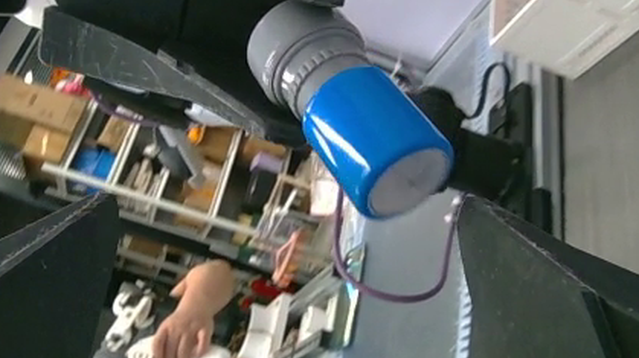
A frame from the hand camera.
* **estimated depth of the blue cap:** 14 cm
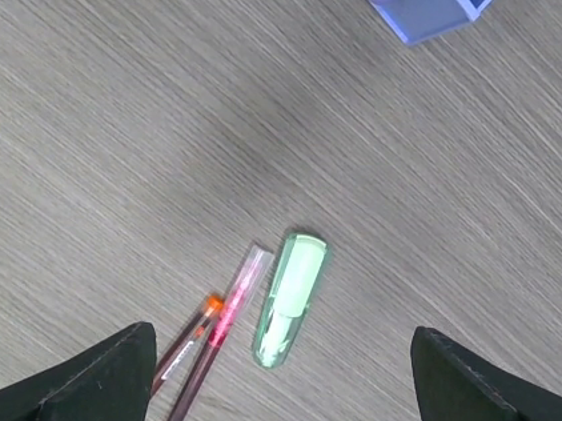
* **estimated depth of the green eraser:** 31 cm
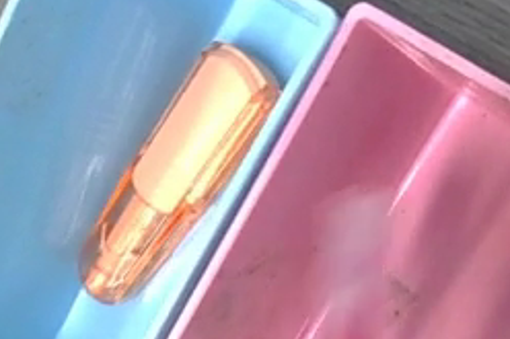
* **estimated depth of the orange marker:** 22 cm
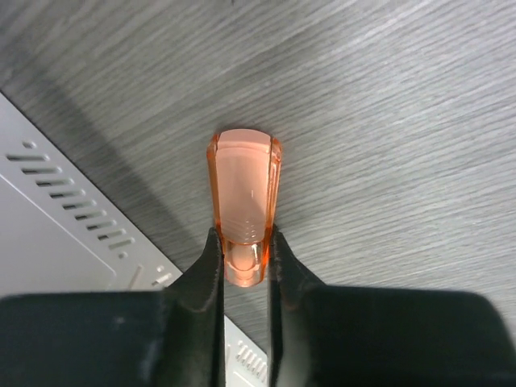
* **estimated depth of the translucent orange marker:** 12 cm
